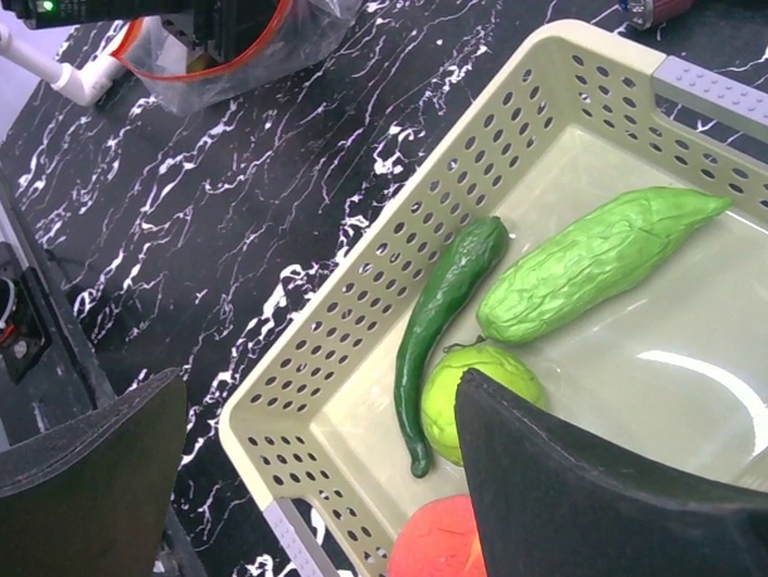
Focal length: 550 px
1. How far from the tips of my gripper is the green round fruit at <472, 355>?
15.2 centimetres
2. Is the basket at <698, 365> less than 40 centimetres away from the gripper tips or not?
yes
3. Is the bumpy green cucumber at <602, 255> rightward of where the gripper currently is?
yes
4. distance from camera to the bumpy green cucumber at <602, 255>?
27.2 centimetres
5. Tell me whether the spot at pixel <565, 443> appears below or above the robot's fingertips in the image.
below
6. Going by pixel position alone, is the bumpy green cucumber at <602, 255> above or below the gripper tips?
above
